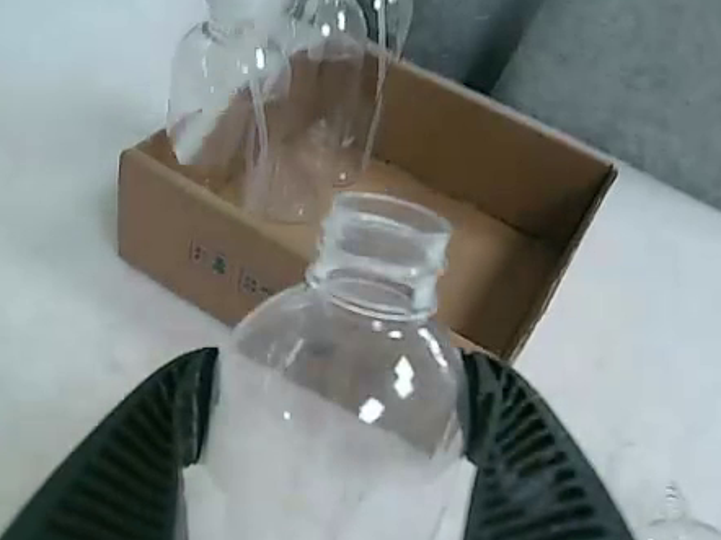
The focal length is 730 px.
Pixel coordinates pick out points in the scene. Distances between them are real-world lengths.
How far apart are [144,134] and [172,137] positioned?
14.8cm

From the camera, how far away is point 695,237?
0.439 m

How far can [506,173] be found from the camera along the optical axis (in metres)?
0.360

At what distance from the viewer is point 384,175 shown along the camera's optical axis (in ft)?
1.265

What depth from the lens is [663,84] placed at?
0.414m

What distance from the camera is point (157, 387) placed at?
0.117m

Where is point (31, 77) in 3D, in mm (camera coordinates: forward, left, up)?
(427, 190, 111)

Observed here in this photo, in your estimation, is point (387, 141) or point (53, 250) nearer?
point (53, 250)

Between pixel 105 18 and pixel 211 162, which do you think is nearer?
pixel 211 162

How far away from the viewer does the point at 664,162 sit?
43.0cm

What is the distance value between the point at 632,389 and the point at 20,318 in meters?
0.257

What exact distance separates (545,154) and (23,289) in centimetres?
23.5

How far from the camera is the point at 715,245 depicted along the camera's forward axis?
1.429 ft

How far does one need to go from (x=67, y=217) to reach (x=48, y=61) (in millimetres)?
159

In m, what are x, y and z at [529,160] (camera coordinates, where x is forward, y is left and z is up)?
(0.350, -0.080, 0.051)

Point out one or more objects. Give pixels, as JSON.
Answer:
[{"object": "clear bottle", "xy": [336, 393]}]

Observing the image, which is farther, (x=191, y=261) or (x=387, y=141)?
(x=387, y=141)

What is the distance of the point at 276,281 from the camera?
0.260 metres
